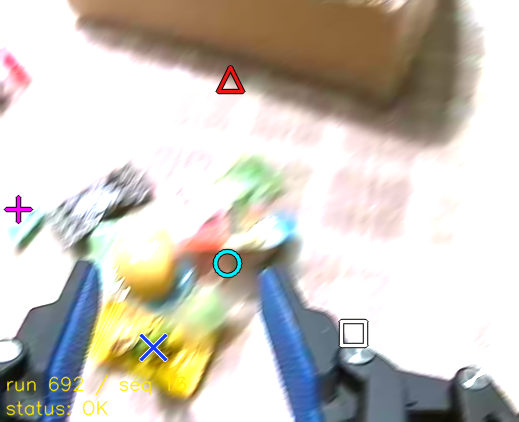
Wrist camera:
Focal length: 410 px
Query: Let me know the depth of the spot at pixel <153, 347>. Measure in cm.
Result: The spot at pixel <153, 347> has a depth from the camera of 15.1 cm.
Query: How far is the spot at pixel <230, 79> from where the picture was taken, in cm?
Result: The distance from the camera to the spot at pixel <230, 79> comes out to 22.2 cm.
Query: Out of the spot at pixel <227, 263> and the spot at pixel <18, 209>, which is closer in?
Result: Weighing the spot at pixel <227, 263> against the spot at pixel <18, 209> for camera distance, the nearer is the spot at pixel <227, 263>.
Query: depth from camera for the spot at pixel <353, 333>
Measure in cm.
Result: Along the camera's viewing axis, the spot at pixel <353, 333> is 15.1 cm out.
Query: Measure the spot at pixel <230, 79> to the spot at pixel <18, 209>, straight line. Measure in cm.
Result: The spot at pixel <230, 79> and the spot at pixel <18, 209> are 13.8 cm apart.
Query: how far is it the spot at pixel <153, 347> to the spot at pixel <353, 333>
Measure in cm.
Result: The estimated distance from the spot at pixel <353, 333> to the spot at pixel <153, 347> is 7.6 cm.
